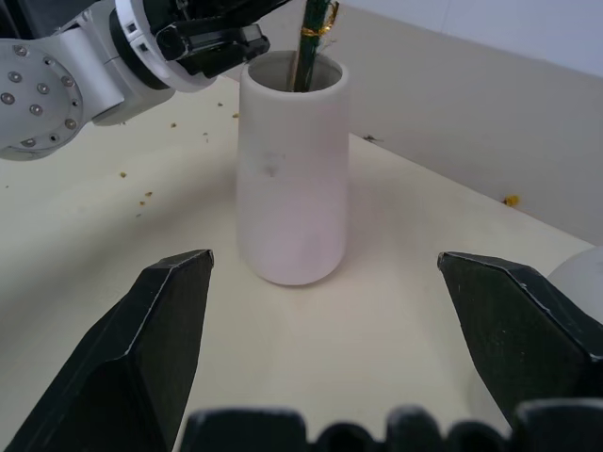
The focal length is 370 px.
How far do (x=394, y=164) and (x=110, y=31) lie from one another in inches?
10.66

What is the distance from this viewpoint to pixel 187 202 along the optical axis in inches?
12.61

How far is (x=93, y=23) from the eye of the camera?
193mm

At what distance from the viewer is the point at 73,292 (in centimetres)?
25.1

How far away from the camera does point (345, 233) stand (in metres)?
0.26

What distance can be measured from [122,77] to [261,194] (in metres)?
0.10

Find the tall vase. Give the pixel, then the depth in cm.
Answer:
(293, 180), 20.5 cm

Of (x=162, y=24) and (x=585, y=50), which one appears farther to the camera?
(x=585, y=50)

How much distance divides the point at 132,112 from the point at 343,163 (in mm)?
135

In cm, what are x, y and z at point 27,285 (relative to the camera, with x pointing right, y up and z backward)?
(-18.5, -4.2, -25.3)

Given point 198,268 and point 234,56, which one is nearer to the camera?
point 198,268

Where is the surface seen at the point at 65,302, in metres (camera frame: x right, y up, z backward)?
(-0.154, -0.052, -0.246)

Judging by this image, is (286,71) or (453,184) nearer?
(286,71)

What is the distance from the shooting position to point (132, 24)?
184 mm

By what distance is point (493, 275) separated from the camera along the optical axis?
0.262 feet

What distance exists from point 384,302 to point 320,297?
45mm

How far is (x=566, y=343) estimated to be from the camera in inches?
2.38

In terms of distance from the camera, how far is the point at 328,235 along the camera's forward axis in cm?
23.9
